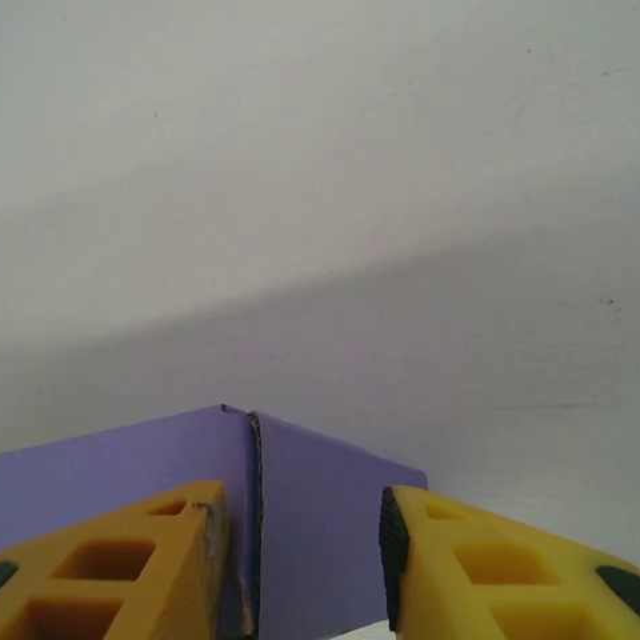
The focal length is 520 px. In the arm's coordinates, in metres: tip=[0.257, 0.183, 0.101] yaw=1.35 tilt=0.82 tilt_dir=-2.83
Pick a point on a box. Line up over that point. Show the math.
Box: pixel (75, 494)
Going straight down, the gripper lands at: (443, 478)
Gap right in the image ≈ -0.064 m
Gap up in the image ≈ 0.001 m
Image right, in the arm's axes = (cos(yaw), sin(yaw)) = (cos(1.35), sin(1.35)) = (0.219, 0.976)
Image up, in the arm's axes = (-sin(yaw), cos(yaw)) = (-0.976, 0.219)
Move = gap right × image right + gap up × image up = -0.064 × (0.219, 0.976) + 0.001 × (-0.976, 0.219) = (-0.015, -0.062) m
Goal = tip + move = (0.257, 0.183) + (-0.015, -0.062) = (0.242, 0.121) m
Distance to move = √((-0.015)² + (-0.062)²) = 0.064 m
Lined up before moving (within 0.02 m)? 0.064 ≥ 0.02, so no
